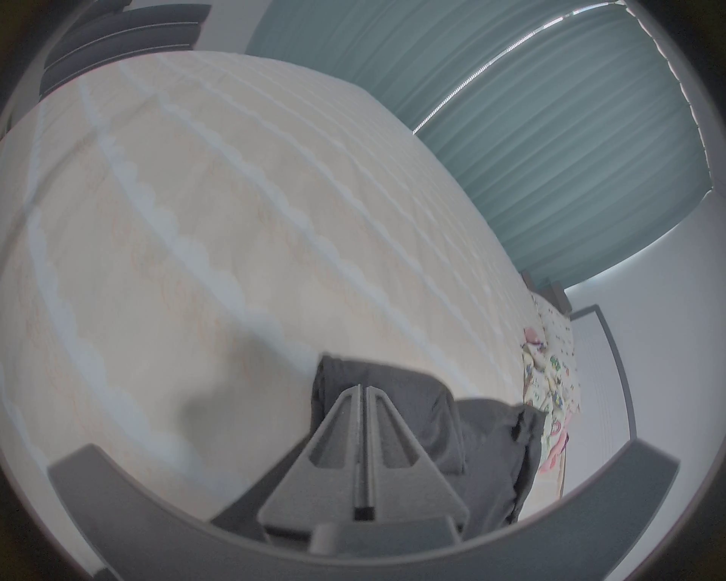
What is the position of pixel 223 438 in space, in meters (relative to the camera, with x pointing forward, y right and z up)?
(0.065, -0.064, -0.068)

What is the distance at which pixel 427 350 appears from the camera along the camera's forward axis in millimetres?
175

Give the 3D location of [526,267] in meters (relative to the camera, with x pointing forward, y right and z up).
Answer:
(1.305, 1.330, 0.185)

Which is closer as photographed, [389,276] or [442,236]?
[389,276]

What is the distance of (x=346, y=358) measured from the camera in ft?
0.399

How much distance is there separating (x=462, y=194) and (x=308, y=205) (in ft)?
2.860

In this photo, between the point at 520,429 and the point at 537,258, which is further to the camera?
the point at 537,258

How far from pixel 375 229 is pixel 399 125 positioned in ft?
2.659

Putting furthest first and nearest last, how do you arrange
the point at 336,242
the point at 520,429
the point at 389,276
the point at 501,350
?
the point at 501,350
the point at 520,429
the point at 389,276
the point at 336,242

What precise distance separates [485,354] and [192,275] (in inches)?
13.26

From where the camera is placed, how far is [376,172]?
0.866ft

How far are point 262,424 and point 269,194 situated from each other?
5.98 inches

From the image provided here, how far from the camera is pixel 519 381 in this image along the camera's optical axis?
1.077 feet

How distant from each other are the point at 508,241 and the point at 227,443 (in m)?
1.700

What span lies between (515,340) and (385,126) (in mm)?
690

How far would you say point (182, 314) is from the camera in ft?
0.244

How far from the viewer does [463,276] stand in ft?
1.009

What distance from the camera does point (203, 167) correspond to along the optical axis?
0.343 feet

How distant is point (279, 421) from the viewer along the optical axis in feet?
0.274

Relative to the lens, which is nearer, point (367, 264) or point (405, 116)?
point (367, 264)

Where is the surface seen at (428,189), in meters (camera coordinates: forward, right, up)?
(0.403, 0.149, 0.229)

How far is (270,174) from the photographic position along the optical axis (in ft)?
0.462

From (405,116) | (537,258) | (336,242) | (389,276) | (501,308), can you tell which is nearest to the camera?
(336,242)
